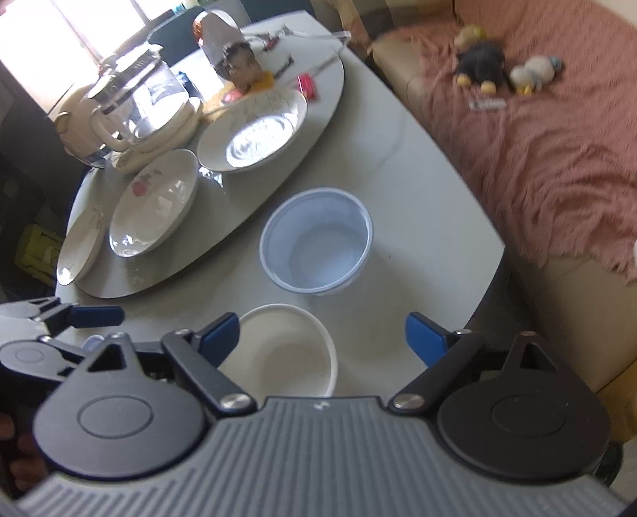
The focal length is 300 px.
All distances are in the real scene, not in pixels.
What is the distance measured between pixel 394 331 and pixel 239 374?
156mm

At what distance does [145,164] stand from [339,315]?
46.0 centimetres

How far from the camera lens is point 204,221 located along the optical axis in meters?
0.380

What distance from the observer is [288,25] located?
71.4 centimetres

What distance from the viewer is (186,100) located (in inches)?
18.34

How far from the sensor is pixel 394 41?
115.1 cm

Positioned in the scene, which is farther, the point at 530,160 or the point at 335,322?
the point at 530,160

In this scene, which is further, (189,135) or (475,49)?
(475,49)

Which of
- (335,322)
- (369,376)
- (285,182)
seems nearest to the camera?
(369,376)

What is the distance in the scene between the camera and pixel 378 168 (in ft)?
1.176

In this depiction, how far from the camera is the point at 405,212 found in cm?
31.9

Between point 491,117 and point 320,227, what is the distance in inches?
30.90

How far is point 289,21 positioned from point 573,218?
1007mm

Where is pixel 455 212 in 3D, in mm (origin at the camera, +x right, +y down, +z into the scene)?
(145, -37, 302)

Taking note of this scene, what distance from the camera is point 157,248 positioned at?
0.387m

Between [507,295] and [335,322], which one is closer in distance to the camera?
[335,322]

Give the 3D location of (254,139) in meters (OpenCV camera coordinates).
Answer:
(-0.102, -0.161, 0.421)

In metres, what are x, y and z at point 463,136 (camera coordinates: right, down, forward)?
(0.441, -0.343, 0.809)

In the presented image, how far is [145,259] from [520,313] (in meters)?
1.003

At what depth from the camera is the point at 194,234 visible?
1.231ft

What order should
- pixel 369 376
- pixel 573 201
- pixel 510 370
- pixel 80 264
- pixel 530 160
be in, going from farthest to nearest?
pixel 530 160
pixel 573 201
pixel 80 264
pixel 369 376
pixel 510 370

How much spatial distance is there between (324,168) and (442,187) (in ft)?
0.505

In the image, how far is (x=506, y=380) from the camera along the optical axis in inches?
2.22
